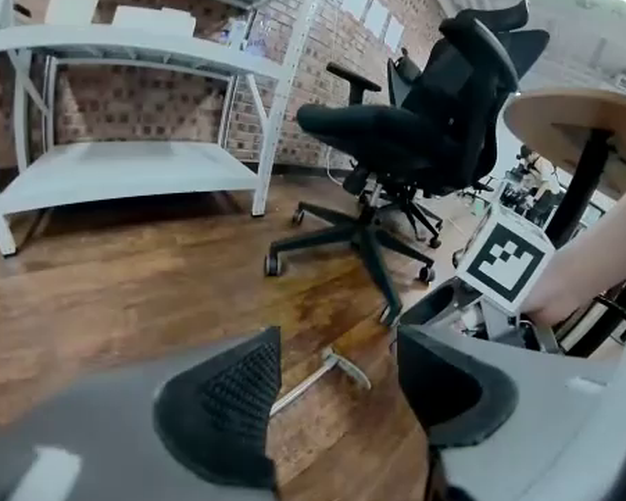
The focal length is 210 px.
(1) In terms of depth, which comes first from the camera: point (x=357, y=342) or point (x=378, y=71)?
Solution: point (x=357, y=342)
(2) Find an office chair. Give the pixel, then the depth in m.
Solution: (x=426, y=128), 0.336 m
(3) From the camera, how far is point (x=207, y=322)?
Solution: 0.463 m
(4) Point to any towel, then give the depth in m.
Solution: towel not visible
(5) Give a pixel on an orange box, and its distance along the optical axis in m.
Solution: not in frame
